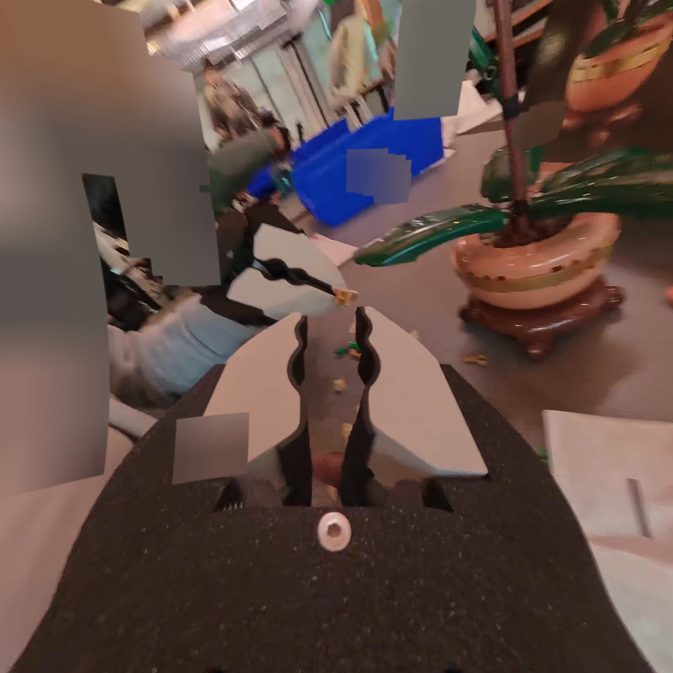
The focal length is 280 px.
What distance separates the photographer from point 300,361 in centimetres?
10.1

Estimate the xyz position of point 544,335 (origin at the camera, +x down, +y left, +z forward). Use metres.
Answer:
(0.000, -0.127, 0.172)

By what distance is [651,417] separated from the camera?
13.6 cm

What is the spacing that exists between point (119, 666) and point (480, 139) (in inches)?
28.81

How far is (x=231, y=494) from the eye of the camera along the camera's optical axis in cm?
6.2

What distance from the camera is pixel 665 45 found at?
16.8cm

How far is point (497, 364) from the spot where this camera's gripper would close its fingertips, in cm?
12.6

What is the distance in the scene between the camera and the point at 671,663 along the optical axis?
8.3 centimetres

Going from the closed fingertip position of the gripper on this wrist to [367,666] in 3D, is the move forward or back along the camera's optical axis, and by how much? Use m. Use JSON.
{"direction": "back", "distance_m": 0.106}

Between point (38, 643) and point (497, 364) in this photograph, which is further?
point (497, 364)

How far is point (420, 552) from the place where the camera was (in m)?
0.047

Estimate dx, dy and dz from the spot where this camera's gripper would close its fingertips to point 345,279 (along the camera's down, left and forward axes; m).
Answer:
(-0.068, -0.014, 0.248)

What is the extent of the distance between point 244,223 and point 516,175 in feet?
0.590

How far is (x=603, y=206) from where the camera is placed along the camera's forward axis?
0.113 metres

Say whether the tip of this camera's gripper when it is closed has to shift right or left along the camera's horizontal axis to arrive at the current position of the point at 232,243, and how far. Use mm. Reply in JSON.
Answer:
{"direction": "left", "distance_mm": 79}

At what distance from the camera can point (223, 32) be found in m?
4.443

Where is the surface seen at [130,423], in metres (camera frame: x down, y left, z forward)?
(0.101, 0.238, 0.326)

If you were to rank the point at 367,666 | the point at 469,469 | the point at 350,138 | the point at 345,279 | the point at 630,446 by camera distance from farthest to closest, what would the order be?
the point at 350,138 → the point at 345,279 → the point at 630,446 → the point at 469,469 → the point at 367,666

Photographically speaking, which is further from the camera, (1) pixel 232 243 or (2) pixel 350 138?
(2) pixel 350 138

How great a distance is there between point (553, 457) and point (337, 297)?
0.428 feet

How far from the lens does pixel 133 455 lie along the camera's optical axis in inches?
2.56

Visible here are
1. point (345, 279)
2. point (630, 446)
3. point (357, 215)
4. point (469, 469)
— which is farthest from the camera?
point (357, 215)

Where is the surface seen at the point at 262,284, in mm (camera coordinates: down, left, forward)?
(-36, 51, 196)

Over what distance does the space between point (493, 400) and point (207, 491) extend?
0.173 meters

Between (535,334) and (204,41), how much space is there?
665.8 centimetres

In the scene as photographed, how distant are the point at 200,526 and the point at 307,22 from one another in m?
6.913

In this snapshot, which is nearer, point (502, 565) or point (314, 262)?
point (502, 565)
